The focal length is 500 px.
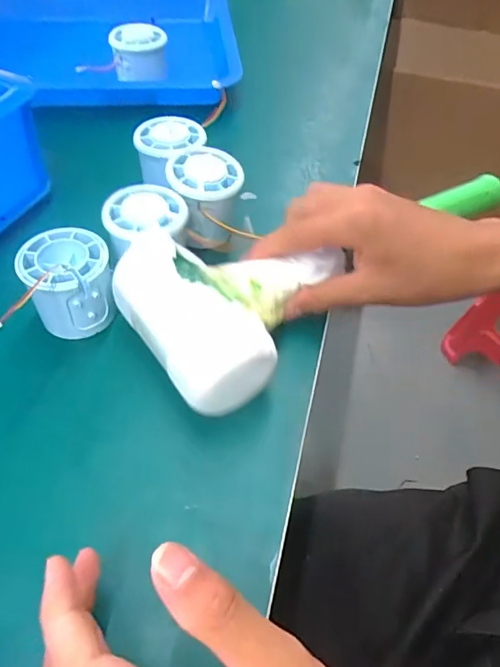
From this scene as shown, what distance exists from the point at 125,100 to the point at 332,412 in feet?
3.150

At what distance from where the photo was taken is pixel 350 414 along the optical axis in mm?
1283

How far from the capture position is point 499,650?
0.336 metres

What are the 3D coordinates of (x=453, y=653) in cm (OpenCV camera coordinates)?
(14.3, 22.4, 34.8)

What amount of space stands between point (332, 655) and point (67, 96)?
561 mm

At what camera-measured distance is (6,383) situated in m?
0.310

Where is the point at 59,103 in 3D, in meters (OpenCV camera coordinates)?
(-0.193, -0.233, 0.504)

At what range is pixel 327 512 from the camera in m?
0.446

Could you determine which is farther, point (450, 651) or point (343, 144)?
point (343, 144)

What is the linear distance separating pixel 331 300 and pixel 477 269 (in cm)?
9.0

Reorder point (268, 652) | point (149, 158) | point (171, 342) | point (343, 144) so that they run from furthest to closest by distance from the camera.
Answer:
point (343, 144), point (149, 158), point (171, 342), point (268, 652)

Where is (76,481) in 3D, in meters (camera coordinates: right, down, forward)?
(-0.095, 0.081, 0.272)

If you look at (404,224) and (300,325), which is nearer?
(404,224)

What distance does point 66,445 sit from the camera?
0.281m

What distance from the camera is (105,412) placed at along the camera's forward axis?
0.295 metres

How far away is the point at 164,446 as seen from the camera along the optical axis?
11.35 inches

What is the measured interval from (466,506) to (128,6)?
0.717 meters

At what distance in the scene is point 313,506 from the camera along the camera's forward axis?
0.453m

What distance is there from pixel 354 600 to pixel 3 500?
289mm

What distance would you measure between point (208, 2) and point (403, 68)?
0.900 metres

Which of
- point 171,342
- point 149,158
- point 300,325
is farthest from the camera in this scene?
point 149,158

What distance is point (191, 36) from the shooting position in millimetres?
663

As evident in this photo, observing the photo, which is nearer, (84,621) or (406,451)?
(84,621)
